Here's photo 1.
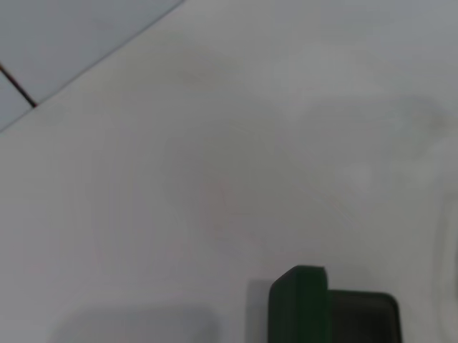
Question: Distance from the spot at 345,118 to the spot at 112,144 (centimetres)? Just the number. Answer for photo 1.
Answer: 19.1

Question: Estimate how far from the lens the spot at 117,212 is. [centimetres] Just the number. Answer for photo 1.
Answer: 33.0

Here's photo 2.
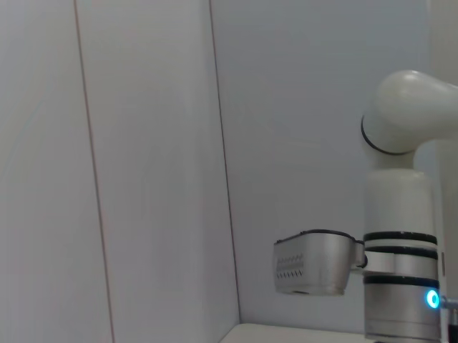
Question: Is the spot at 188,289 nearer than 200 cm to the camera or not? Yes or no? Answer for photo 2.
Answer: yes

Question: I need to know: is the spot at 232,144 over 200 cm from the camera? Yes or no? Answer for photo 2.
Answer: no

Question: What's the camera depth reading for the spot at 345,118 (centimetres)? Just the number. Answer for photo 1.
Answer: 35.9

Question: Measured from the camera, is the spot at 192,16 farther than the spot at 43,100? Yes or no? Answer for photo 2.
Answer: yes

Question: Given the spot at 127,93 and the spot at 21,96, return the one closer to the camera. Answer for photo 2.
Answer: spot at 21,96

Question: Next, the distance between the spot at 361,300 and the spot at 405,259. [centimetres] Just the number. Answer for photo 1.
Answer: 4.4

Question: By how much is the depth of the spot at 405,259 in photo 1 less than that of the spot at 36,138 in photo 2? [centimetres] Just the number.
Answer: 17.2

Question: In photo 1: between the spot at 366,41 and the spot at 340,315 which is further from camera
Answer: spot at 366,41

